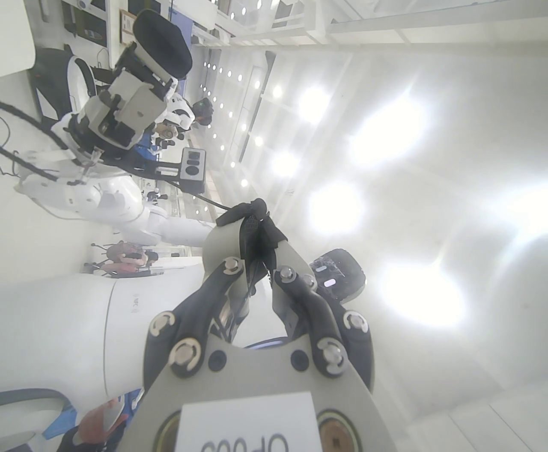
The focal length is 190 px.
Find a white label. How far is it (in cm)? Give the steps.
Location: (280, 423)
Endpoints: (180, 422), (316, 422)
Span in the image = 316 − 180 = 136 px
Physical span ≈ 3.7 cm
Depth = focal length × physical span / span in the image = 190 × 3.7 / 136 = 5.2 cm
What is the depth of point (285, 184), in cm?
440.4
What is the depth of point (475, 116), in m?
2.002
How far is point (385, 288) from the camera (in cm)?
257.7
